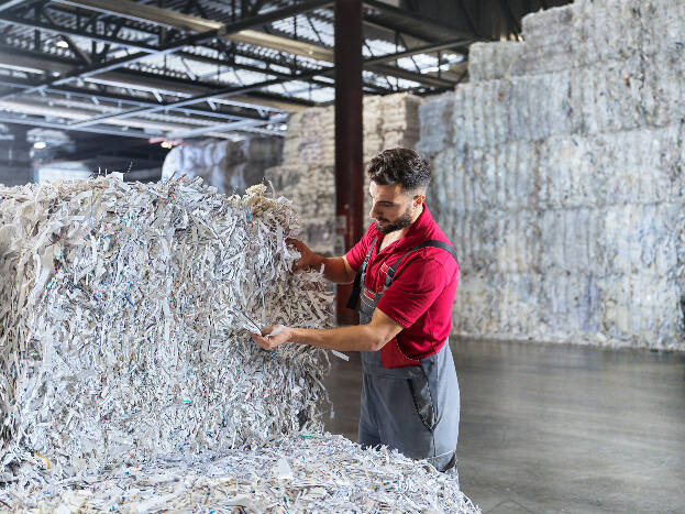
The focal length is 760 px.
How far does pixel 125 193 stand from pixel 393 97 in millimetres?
11077

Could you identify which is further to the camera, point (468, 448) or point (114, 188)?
point (468, 448)

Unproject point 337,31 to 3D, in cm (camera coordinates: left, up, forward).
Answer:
(9, 350, 1186)

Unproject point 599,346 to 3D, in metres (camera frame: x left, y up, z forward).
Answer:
(-3.38, -1.17, 10.03)

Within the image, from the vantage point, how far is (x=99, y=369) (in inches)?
89.7

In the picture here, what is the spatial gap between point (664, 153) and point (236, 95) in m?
10.6

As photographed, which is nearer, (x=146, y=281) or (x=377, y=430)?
(x=146, y=281)

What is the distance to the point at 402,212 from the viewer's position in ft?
9.20

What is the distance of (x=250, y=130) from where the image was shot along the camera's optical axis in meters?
22.0

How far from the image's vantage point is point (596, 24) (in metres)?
10.0

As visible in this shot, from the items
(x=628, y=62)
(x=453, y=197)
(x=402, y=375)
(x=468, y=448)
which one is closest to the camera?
(x=402, y=375)

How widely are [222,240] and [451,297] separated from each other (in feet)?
2.97

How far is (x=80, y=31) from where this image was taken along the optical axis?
13028mm

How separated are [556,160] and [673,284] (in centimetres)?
227

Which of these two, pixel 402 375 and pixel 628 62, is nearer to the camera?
pixel 402 375

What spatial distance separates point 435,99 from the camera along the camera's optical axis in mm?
12345

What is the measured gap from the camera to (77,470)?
224cm

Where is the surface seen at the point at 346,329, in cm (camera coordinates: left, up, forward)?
(-2, -25, 266)

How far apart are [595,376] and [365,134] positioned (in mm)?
6808

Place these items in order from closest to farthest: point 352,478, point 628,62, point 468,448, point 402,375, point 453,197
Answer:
point 352,478, point 402,375, point 468,448, point 628,62, point 453,197

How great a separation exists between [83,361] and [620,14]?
933 centimetres

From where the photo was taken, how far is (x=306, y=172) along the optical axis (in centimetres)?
1432

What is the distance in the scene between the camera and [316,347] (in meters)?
2.83
